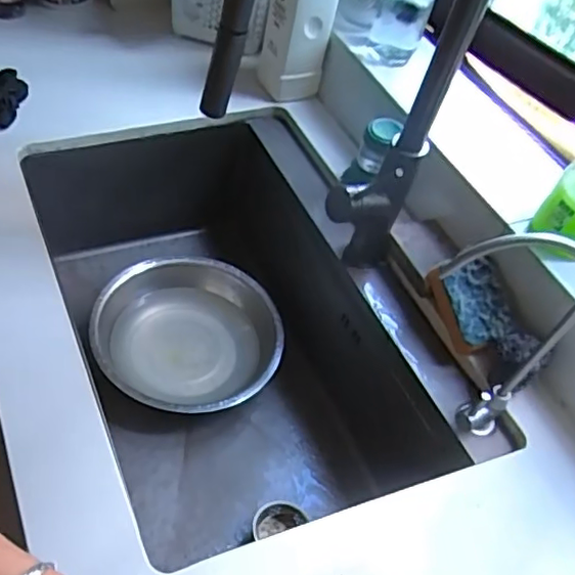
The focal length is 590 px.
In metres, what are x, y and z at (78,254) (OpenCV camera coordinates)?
(-0.364, -0.056, 0.998)

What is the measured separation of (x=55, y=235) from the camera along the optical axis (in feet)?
3.188

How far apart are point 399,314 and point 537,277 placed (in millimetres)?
156

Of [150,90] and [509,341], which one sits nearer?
[509,341]

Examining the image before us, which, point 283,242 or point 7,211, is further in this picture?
point 283,242

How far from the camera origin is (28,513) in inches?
19.61

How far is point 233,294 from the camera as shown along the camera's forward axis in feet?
3.111

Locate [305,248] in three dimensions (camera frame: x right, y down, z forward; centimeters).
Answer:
(2.4, -6.2, 106.7)

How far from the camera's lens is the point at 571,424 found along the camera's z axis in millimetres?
686

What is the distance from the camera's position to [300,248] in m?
1.070

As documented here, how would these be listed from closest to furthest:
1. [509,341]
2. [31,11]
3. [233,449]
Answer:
[509,341] → [233,449] → [31,11]

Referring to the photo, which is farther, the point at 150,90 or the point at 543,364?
the point at 150,90

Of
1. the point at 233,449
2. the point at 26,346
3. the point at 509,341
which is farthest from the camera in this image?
the point at 233,449

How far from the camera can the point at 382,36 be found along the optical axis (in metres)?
0.973

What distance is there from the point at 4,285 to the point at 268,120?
1.709 ft

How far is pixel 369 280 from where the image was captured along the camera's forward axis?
80.9cm

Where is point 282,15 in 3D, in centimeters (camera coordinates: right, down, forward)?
(-1.7, -38.9, 94.2)

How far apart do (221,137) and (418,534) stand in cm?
67.5

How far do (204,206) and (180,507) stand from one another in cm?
52.8

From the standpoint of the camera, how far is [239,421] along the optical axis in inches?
33.75

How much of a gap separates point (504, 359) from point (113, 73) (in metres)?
0.704

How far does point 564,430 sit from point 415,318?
209mm

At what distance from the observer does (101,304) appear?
0.851m
